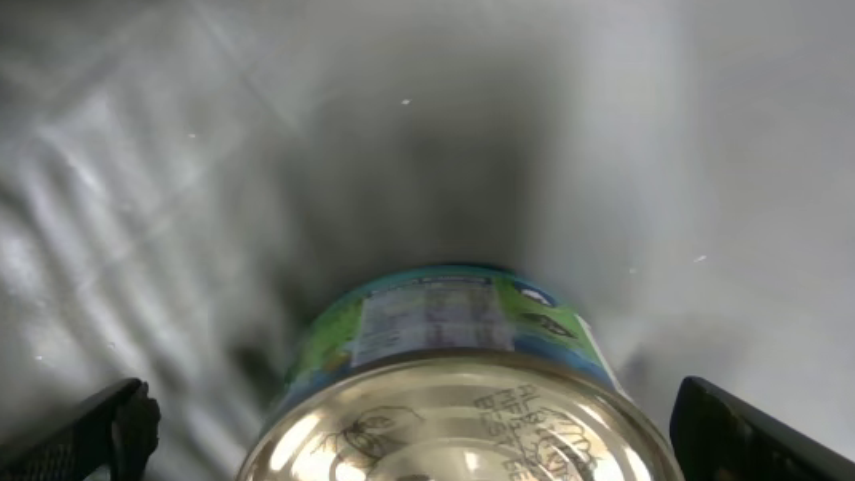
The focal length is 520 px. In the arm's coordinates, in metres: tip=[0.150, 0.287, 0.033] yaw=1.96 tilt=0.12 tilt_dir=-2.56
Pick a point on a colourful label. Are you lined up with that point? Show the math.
Colourful label: pixel (438, 307)
Spot straight below the gripper: (407, 405)
Gap right in the picture ≈ 0.005 m
Gap up in the picture ≈ 0.020 m
Picture right, in the arm's axes = (cos(yaw), sin(yaw)) = (cos(1.96), sin(1.96)) = (-0.379, 0.925)
Picture up, in the arm's axes = (-sin(yaw), cos(yaw)) = (-0.925, -0.379)
Move = gap right × picture right + gap up × picture up = 0.005 × (-0.379, 0.925) + 0.020 × (-0.925, -0.379) = (-0.020, -0.003) m
New position = tip + move = (0.150, 0.287) + (-0.020, -0.003) = (0.130, 0.284) m
Distance to move = √((-0.020)² + (-0.003)²) = 0.02022 m
Lined up (within 0.02 m)? 0.02022 ≥ 0.02, so no
